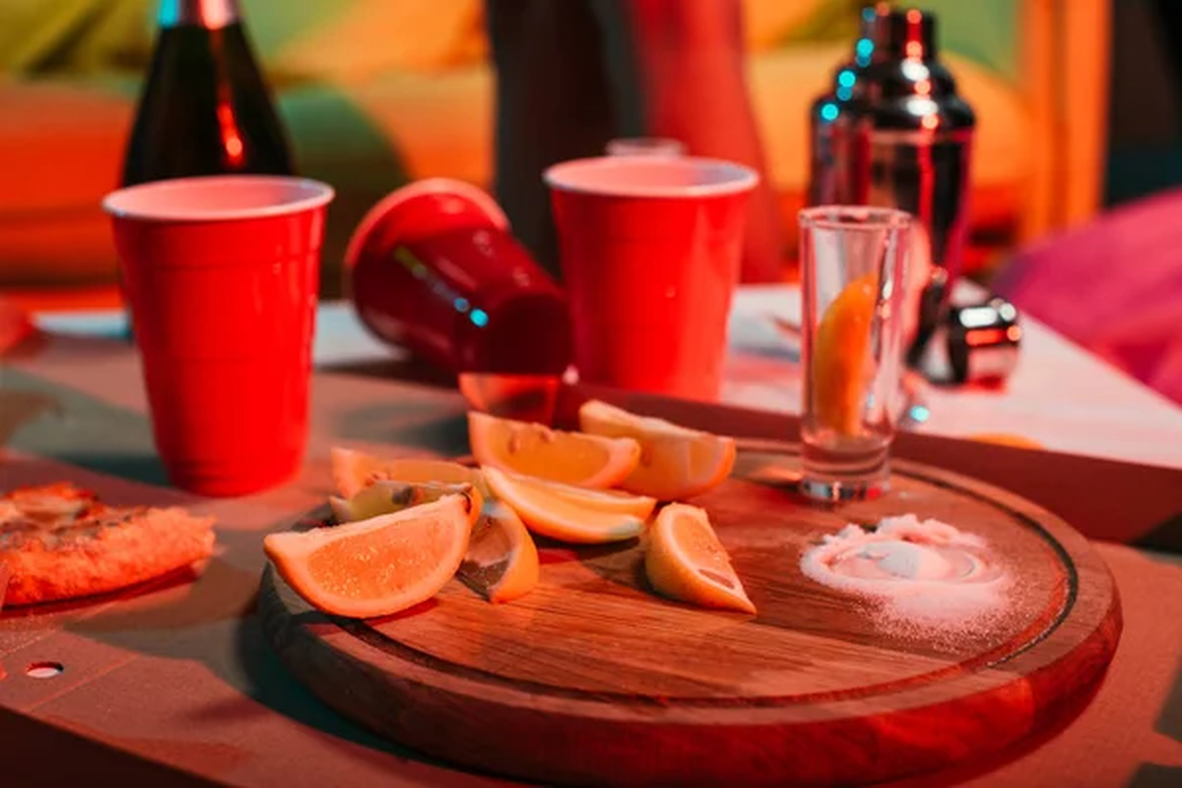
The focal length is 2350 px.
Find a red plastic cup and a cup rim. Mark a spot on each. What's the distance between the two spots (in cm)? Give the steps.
Red plastic cup: pixel (225, 322), depth: about 90.9 cm
Cup rim: pixel (190, 215), depth: about 88.7 cm
Difference in the image plane: about 4.1 cm
Depth difference = 90.9 - 88.7 = 2.2 cm
Total distance = sqrt(difference in the image plane^2 + depth difference^2) = sqrt(4.1^2 + 2.2^2) = 4.7 cm
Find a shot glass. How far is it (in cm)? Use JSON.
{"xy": [852, 347], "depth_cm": 87.3}
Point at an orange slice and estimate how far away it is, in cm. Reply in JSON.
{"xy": [375, 558], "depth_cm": 76.6}
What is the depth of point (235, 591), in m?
0.825
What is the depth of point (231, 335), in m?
0.912
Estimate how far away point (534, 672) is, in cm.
72.4
